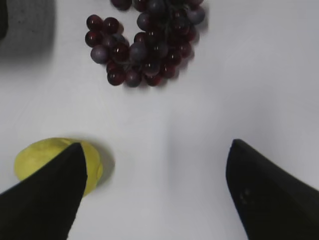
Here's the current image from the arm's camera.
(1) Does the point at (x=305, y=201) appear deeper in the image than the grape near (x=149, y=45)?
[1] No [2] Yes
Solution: [1]
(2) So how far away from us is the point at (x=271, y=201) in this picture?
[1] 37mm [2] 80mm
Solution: [2]
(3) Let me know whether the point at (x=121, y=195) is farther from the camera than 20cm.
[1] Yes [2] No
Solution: [1]
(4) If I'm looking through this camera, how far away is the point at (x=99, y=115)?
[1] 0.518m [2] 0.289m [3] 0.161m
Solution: [2]
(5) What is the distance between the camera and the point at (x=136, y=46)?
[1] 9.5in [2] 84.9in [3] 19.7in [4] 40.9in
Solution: [1]
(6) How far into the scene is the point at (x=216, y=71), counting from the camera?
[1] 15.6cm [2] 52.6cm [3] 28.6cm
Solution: [3]
